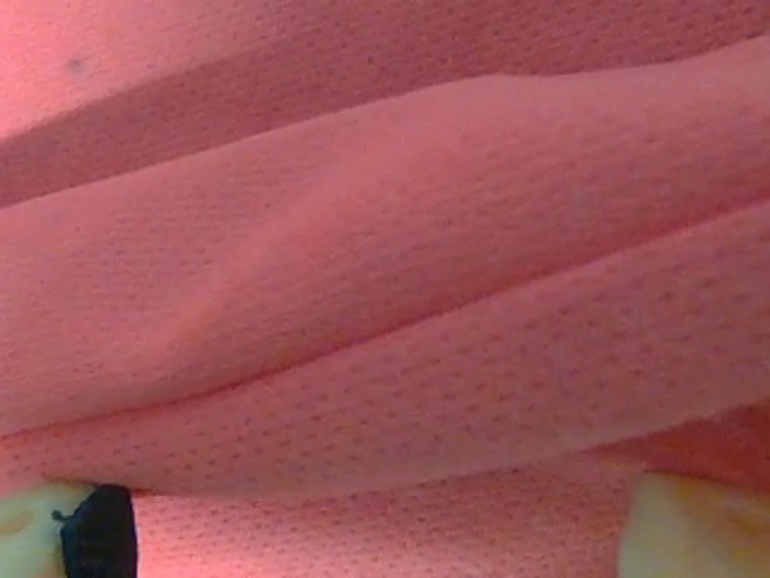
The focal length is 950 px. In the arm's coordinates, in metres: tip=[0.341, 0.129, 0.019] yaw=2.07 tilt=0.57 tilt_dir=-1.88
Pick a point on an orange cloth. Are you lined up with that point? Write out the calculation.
Orange cloth: pixel (330, 297)
Spot straight below the gripper: (406, 498)
Gap right in the image ≈ -0.004 m
Gap up in the image ≈ 0.023 m
Image right, in the arm's axes = (cos(yaw), sin(yaw)) = (cos(2.07), sin(2.07)) = (-0.479, 0.878)
Image up, in the arm's axes = (-sin(yaw), cos(yaw)) = (-0.878, -0.479)
Move = gap right · image right + gap up · image up = -0.004 · (-0.479, 0.878) + 0.023 · (-0.878, -0.479) = (-0.018, -0.015) m
Target = tip + move = (0.341, 0.129) + (-0.018, -0.015) = (0.323, 0.114) m
Distance to move = √((-0.018)² + (-0.015)²) = 0.023 m
Lined up (within 0.02 m)? 0.023 ≥ 0.02, so no
